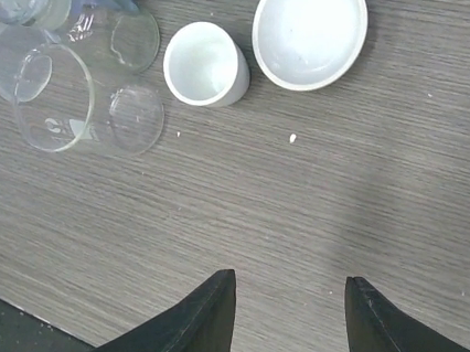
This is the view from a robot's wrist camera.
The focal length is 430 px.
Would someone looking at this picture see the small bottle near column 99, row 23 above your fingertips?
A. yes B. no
A. yes
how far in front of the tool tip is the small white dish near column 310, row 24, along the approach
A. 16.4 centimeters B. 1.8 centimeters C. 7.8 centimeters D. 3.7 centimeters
A. 16.4 centimeters
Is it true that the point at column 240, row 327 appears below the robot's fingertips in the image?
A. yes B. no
A. yes
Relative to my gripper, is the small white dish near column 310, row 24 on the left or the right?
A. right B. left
A. right
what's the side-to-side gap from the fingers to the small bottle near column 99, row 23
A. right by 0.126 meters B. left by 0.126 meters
B. left by 0.126 meters
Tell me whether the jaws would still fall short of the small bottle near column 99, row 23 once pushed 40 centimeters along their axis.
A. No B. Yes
A. No
